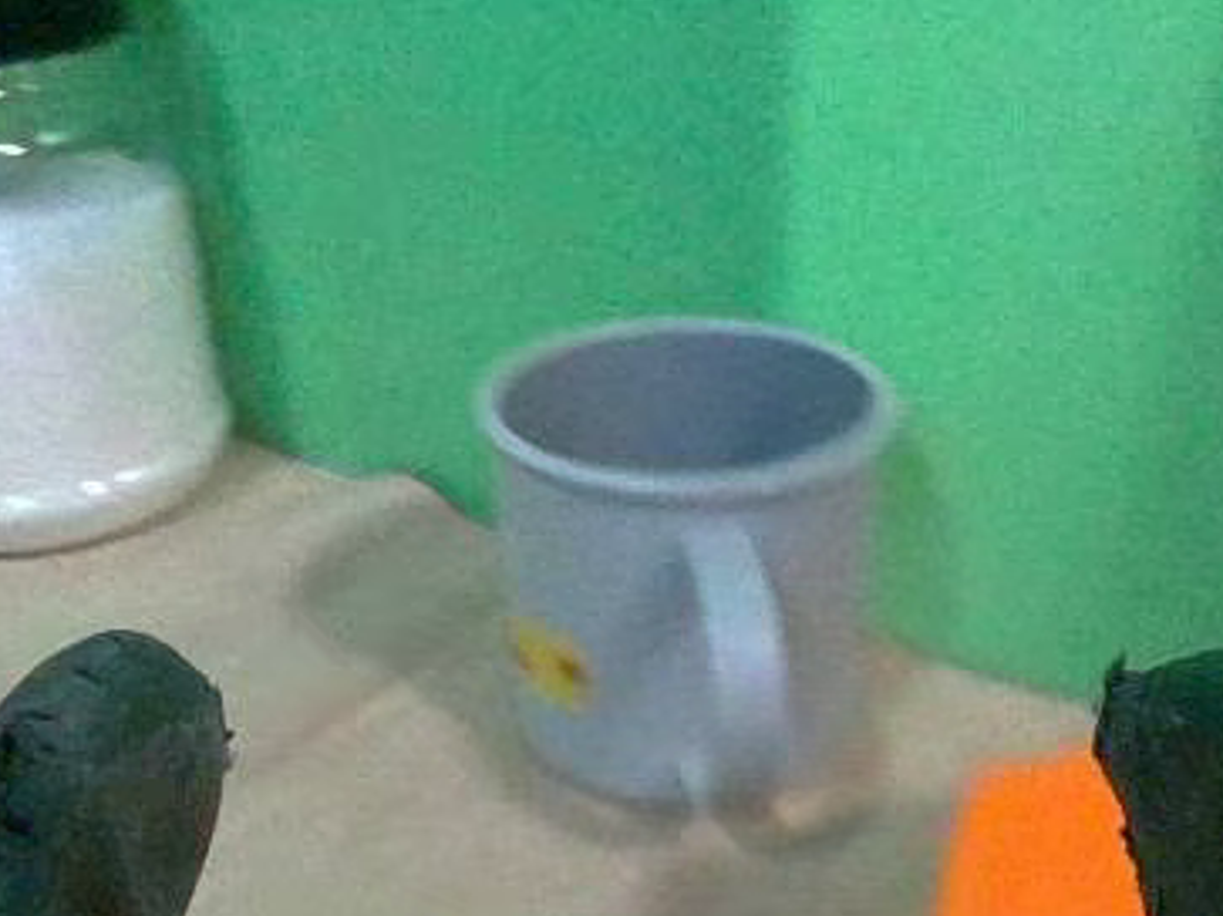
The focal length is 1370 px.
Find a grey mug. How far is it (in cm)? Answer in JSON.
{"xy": [695, 557], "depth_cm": 24.5}
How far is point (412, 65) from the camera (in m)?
0.351
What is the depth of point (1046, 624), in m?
0.307
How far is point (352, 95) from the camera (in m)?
0.369
